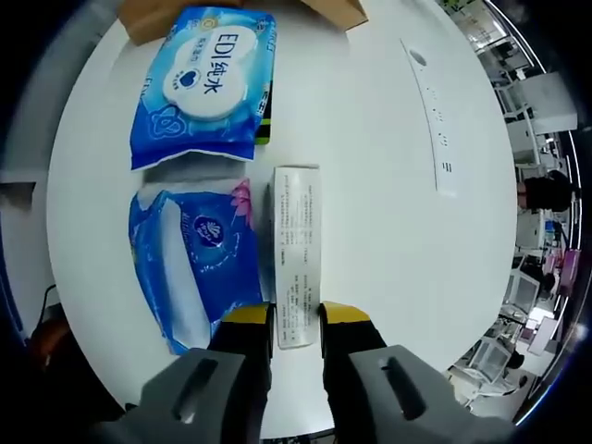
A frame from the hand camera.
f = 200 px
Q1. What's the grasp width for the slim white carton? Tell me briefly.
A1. Probably around 2.7cm.

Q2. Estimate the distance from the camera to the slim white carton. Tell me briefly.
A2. Approximately 11.0cm.

